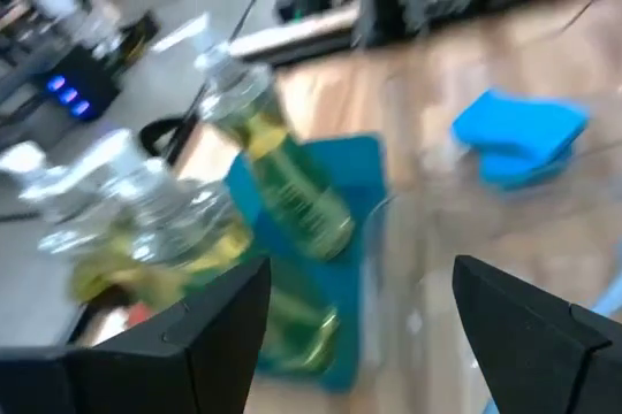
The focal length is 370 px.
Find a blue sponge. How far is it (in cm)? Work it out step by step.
Pixel: (509, 125)
Opposite edges: (468, 107), (571, 142)
Size in the image = sqrt((571 - 468)^2 + (142 - 107)^2) = 109 px
Actual size: about 10.6 cm
Depth = focal length * actual size / size in the image = 370 * 10.6 / 109 = 36.0 cm
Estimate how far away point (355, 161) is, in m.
0.430
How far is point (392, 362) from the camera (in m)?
0.312
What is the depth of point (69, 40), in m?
3.512
